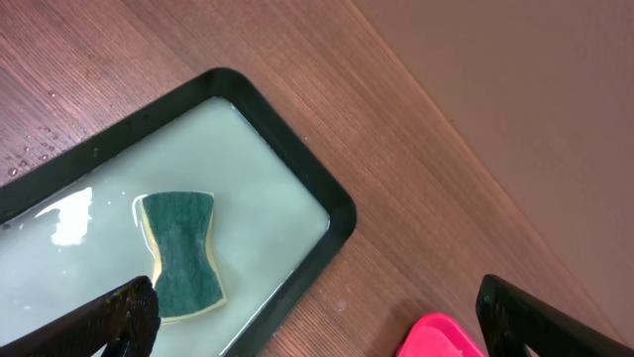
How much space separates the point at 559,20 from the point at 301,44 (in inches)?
10.68

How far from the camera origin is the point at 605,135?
35.8 cm

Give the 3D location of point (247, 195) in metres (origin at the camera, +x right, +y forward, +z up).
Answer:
(-0.064, 0.293, -0.015)

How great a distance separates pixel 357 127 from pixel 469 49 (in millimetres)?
170

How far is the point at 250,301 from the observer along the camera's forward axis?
0.875 ft

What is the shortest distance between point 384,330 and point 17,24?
16.36 inches

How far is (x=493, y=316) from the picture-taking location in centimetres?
8.7

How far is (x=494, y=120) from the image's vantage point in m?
0.427

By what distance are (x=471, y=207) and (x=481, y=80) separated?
167mm

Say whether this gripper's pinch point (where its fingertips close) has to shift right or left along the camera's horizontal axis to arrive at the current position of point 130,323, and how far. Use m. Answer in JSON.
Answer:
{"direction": "left", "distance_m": 0.048}

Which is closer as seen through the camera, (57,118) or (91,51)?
(57,118)

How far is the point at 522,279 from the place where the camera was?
1.459 ft

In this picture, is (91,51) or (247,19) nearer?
(91,51)

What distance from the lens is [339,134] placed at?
1.214 ft

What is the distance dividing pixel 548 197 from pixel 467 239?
0.473 feet

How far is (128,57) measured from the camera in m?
0.285

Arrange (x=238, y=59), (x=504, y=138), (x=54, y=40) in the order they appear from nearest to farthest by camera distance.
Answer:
(x=54, y=40) < (x=238, y=59) < (x=504, y=138)

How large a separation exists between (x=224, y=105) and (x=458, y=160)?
32.6 centimetres

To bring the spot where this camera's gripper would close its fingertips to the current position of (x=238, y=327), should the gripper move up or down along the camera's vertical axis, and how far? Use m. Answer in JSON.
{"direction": "down", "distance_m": 0.085}

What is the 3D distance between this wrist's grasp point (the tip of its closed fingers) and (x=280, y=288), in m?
0.197

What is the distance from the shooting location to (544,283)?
46.4 centimetres

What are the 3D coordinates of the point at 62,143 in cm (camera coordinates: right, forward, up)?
(-19.3, 24.1, 2.8)

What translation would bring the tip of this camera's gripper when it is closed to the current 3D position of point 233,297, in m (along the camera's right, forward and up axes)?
(-0.068, 0.167, -0.063)

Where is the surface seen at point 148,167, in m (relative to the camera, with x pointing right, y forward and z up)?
(-0.139, 0.262, 0.010)

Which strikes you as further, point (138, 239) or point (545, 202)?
point (545, 202)

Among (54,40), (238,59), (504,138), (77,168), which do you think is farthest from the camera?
(504,138)

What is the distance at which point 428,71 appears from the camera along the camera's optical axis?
0.444 m
